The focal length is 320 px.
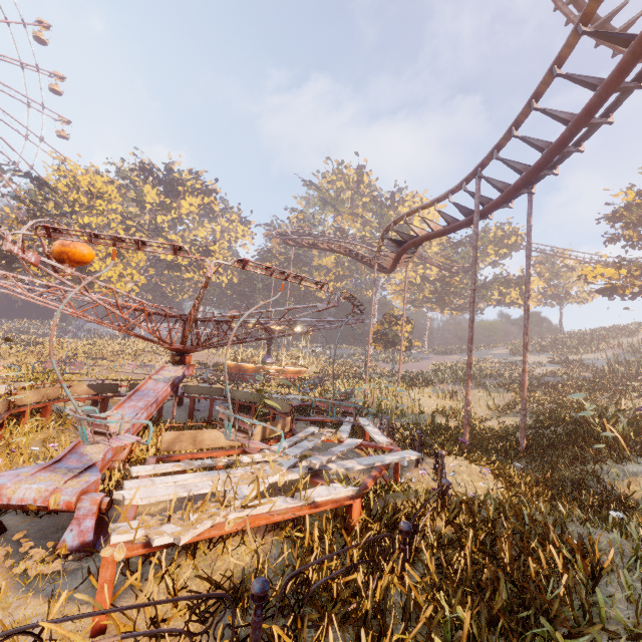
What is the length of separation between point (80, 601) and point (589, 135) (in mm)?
14794

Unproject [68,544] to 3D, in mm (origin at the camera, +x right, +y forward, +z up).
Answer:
(-3079, 3918, -2724)

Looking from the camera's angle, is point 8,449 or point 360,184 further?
point 360,184

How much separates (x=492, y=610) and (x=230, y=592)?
250 cm

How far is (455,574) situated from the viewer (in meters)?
3.65

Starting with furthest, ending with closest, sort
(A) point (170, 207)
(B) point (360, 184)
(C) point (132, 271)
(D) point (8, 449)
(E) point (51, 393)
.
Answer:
(B) point (360, 184) > (A) point (170, 207) > (C) point (132, 271) > (E) point (51, 393) > (D) point (8, 449)

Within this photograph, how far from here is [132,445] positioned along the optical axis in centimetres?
641

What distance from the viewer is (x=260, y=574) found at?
12.3ft

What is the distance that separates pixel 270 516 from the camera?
13.0ft

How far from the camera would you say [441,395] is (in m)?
25.4

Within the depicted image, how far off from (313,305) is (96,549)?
4901mm

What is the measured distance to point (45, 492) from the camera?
3.97 metres

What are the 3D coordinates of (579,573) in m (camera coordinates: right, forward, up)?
(2.68, 3.33, -2.62)

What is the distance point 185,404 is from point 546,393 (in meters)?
22.0

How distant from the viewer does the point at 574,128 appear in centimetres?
852

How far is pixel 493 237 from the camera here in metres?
46.4

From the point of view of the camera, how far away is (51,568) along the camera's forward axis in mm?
3617

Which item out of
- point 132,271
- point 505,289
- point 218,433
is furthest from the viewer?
point 505,289

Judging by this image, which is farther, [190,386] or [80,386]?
[190,386]

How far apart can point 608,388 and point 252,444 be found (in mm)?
27417

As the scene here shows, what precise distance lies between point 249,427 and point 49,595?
254 cm

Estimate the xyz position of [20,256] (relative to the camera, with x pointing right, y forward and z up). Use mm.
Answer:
(-4124, 4406, 888)

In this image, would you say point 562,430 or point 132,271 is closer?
point 562,430
